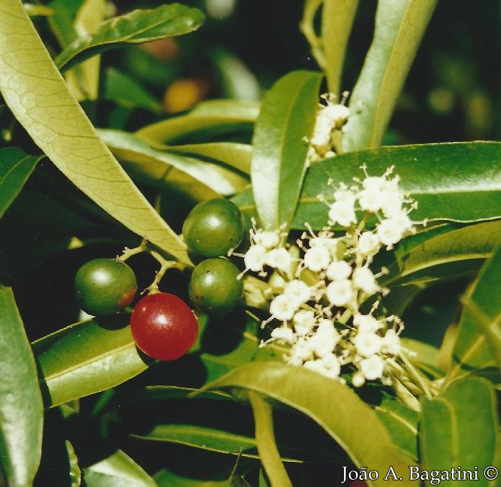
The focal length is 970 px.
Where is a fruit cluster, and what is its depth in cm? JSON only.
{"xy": [166, 309], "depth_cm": 20.0}
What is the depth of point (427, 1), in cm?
22.2
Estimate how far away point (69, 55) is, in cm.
21.8
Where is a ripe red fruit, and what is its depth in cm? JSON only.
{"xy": [163, 326], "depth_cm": 19.7}
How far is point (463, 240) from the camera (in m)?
0.21
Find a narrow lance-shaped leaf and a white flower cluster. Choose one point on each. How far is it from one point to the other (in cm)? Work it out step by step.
Narrow lance-shaped leaf: pixel (325, 413), depth ~ 17.9 cm
White flower cluster: pixel (337, 284), depth ~ 19.9 cm
Difference in the image plane ~ 2.3 cm
Depth difference = 19.9 - 17.9 = 2.0 cm
Total distance = sqrt(difference in the image plane**2 + depth difference**2) = sqrt(2.3**2 + 2.0**2) = 3.0 cm
